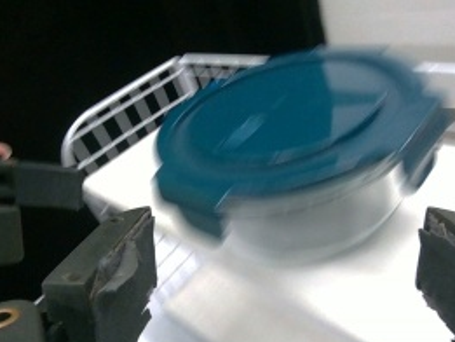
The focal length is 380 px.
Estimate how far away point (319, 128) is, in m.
0.181
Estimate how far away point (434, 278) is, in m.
0.094
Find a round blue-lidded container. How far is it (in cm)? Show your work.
Position in the image: (297, 147)
Endpoints: (180, 210), (437, 96)
Apparent size = sqrt((437 - 180)^2 + (210 - 96)^2) = 281 px
True size: about 12.9 cm
Distance = focal length * true size / apparent size = 380 * 12.9 / 281 = 17.4 cm
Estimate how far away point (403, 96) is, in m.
0.181
